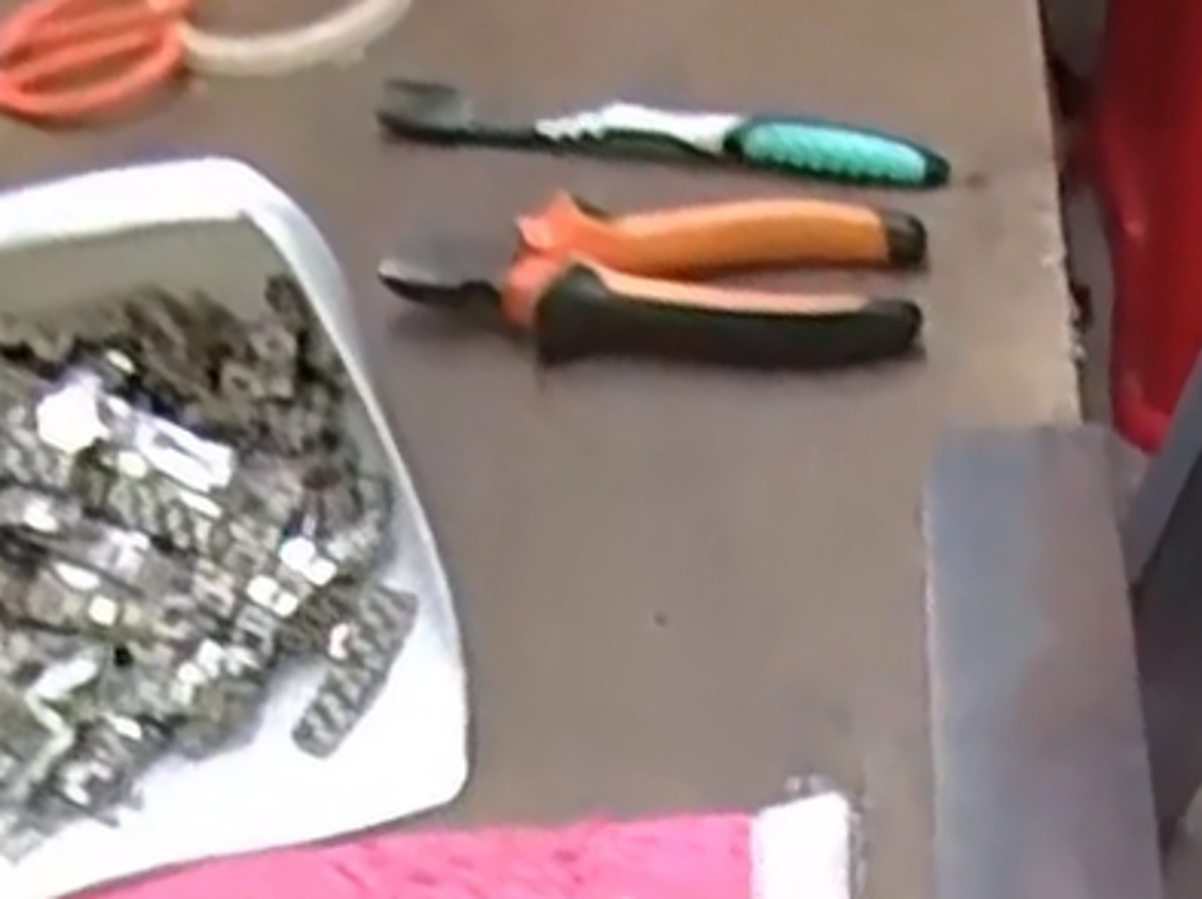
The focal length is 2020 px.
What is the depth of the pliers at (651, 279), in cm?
57.7
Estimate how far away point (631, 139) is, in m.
0.623
